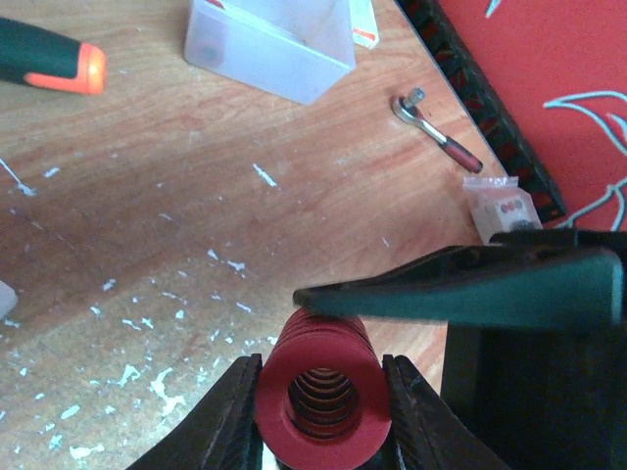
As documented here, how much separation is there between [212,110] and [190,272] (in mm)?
150

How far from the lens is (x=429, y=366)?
36.9cm

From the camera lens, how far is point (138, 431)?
9.08 inches

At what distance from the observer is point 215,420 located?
0.201ft

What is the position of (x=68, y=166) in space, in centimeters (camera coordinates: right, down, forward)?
(-17.3, -5.0, 25.9)

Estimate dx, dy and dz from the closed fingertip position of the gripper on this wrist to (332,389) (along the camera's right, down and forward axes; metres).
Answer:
(0.003, 0.005, 0.004)

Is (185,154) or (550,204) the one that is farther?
(550,204)

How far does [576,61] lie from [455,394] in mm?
587

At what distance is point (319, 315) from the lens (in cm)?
10.5

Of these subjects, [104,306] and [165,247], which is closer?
[104,306]

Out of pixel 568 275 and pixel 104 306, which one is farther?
pixel 104 306

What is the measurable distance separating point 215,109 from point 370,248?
19.5 centimetres

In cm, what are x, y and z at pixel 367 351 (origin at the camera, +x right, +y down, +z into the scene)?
(1.0, 2.4, 8.3)

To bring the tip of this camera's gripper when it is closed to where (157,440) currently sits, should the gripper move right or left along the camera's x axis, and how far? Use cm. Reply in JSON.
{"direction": "left", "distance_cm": 10.2}

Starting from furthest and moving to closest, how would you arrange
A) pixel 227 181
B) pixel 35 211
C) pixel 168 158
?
1. pixel 227 181
2. pixel 168 158
3. pixel 35 211

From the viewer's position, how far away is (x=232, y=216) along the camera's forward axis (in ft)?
1.024

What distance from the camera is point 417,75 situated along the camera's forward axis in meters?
0.536

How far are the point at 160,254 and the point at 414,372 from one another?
0.775 ft

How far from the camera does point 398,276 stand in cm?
12.2

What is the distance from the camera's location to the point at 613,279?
0.092m

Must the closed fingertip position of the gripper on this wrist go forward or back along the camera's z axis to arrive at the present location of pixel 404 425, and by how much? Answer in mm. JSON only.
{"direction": "back", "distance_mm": 28}

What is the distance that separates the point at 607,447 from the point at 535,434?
0.022 m

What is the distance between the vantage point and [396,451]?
0.080 m

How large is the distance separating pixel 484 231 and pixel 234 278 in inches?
12.85

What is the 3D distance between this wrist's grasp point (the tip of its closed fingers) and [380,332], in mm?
268

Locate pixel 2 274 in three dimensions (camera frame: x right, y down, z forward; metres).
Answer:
(-0.186, 0.021, 0.221)

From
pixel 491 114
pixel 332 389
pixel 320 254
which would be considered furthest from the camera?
pixel 491 114
